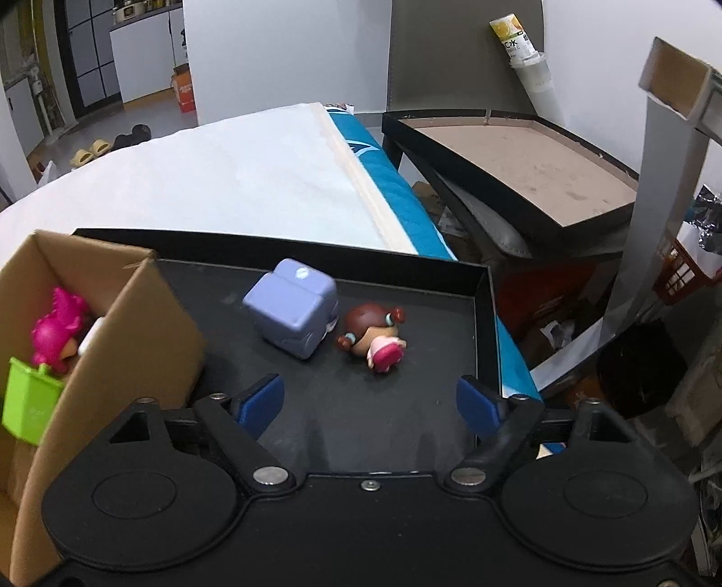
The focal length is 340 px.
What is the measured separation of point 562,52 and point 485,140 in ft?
1.223

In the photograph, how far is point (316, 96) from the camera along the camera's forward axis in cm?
129.6

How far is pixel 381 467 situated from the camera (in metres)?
0.173

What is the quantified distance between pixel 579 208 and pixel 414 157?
0.811 ft

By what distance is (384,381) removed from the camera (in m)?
0.206

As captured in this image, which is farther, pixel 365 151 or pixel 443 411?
pixel 365 151

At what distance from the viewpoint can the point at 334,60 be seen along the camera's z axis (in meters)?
1.180

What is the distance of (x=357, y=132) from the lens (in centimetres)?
42.9

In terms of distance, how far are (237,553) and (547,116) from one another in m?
0.833

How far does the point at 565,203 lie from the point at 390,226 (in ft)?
0.859

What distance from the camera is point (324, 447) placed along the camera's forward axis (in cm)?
17.8

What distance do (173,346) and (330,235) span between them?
17.5 centimetres

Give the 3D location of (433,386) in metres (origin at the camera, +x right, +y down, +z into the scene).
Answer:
(0.040, 0.055, 0.205)

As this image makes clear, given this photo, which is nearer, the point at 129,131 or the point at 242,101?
the point at 242,101

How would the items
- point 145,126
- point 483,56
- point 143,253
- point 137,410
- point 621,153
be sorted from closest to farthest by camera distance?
point 137,410
point 143,253
point 621,153
point 483,56
point 145,126

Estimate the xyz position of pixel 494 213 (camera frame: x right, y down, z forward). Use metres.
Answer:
(0.138, -0.095, 0.350)

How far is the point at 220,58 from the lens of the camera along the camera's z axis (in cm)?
101.0

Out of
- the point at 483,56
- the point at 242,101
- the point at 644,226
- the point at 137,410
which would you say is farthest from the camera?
the point at 242,101

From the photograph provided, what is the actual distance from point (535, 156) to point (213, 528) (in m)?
0.608

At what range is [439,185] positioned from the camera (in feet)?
1.430

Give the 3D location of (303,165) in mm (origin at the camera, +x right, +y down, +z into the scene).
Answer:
(-77, -153, 362)

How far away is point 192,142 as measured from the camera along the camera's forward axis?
419mm

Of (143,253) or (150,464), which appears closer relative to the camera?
(150,464)
